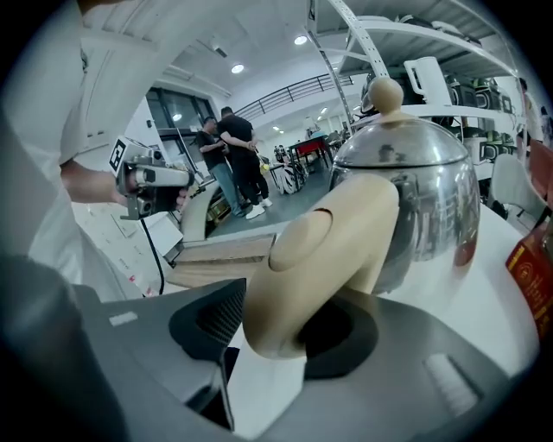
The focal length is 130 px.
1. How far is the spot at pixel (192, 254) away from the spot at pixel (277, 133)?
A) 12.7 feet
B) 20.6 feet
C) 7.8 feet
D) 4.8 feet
B
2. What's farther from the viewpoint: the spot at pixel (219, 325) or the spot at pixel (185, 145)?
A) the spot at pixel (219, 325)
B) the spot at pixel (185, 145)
B
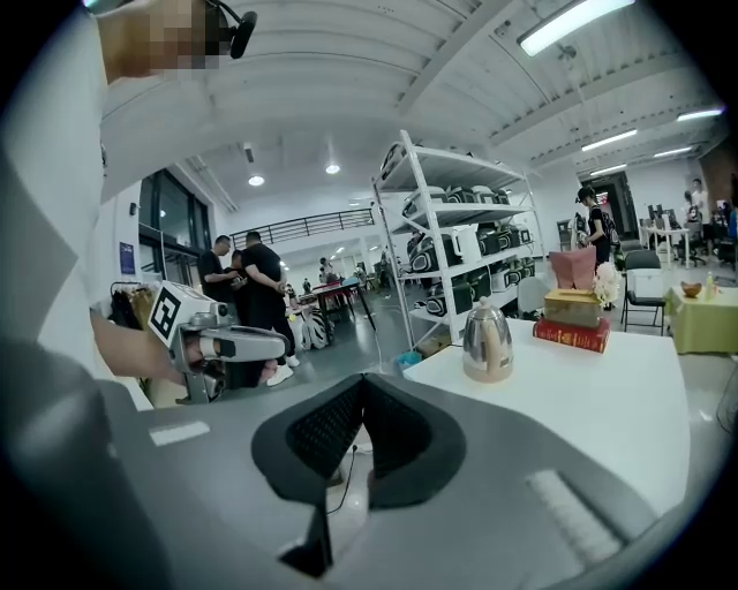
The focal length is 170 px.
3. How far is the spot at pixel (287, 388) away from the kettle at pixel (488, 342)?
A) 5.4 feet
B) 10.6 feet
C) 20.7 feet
A
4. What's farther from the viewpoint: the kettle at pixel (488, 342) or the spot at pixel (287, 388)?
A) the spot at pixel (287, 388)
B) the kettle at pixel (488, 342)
A
